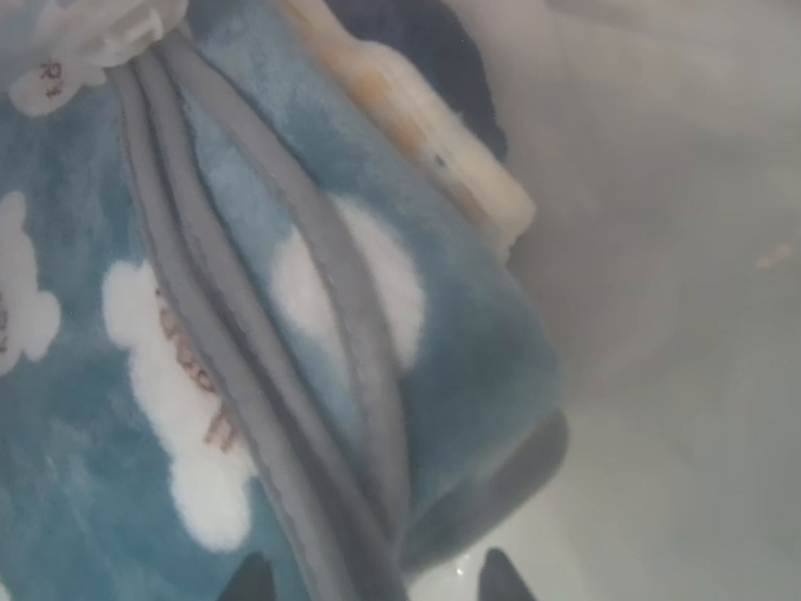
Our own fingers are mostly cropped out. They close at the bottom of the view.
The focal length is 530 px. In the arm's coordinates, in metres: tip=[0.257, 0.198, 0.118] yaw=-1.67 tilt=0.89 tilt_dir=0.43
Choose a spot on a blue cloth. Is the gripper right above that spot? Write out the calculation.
Blue cloth: at (121, 504)
Going straight down, the gripper lands at: (534, 509)
Error right in the picture ~ -0.086 m
Error up in the picture ~ 0.005 m
Picture right, in the arm's axes = (cos(yaw), sin(yaw)) = (cos(-1.67), sin(-1.67)) = (-0.099, -0.995)
Picture up, in the arm's axes = (-sin(yaw), cos(yaw)) = (0.995, -0.099)
Move = error right * picture right + error up * picture up = -0.086 * (-0.099, -0.995) + 0.005 * (0.995, -0.099) = (0.013, 0.085) m
New position = tip + move = (0.257, 0.198) + (0.013, 0.085) = (0.270, 0.283) m
Length of the move = sqrt(0.013**2 + 0.085**2) = 0.086 m
Lined up (within 0.02 m)? 0.086 >= 0.02, so no
